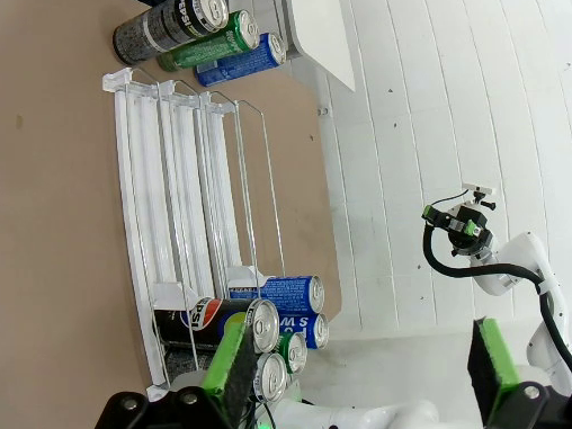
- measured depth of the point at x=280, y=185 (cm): 79.2
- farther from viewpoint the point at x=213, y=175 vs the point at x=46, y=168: point at x=213, y=175
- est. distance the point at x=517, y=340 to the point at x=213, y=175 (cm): 178.5
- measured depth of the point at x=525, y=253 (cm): 78.8
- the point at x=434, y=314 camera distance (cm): 185.2
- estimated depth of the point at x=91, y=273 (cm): 38.3
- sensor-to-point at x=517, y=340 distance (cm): 170.0
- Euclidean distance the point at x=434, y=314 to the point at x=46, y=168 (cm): 185.5
